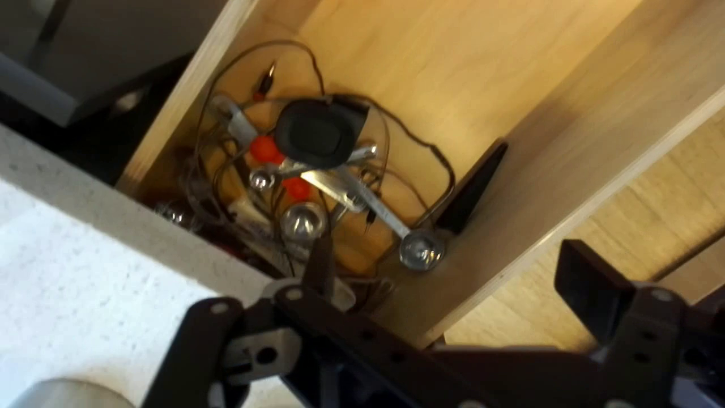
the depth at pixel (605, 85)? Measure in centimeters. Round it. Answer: roughly 32 centimetres
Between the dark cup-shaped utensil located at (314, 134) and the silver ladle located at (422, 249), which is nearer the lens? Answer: the dark cup-shaped utensil
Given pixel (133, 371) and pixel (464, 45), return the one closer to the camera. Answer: pixel (133, 371)
